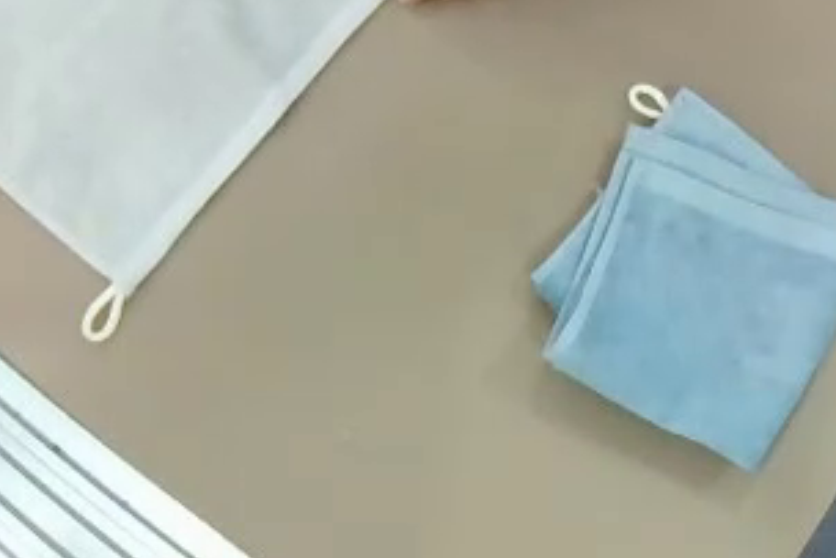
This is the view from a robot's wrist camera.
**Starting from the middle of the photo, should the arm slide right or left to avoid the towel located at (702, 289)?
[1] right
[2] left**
2

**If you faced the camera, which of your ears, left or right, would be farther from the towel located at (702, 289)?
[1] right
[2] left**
1

